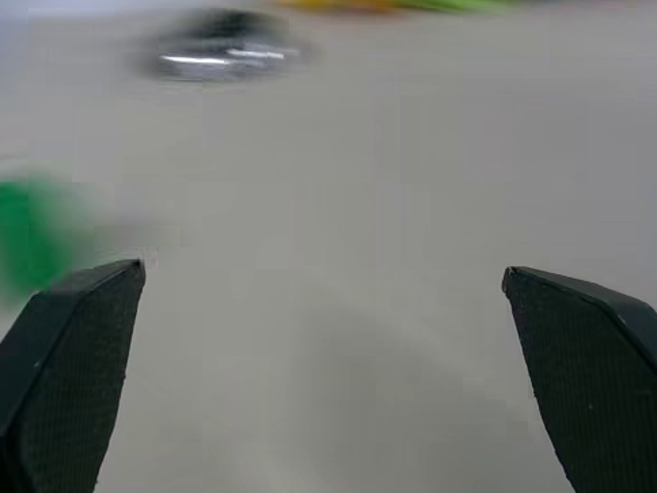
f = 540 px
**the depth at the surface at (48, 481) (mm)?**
Roughly 60 mm.

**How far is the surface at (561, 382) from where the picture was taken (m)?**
Roughly 0.085 m.

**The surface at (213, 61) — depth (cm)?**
It's roughly 44.4 cm from the lens.

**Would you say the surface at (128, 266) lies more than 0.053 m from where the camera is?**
Yes.

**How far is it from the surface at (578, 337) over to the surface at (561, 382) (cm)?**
The distance is about 0.8 cm.

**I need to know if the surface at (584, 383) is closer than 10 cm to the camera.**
Yes.

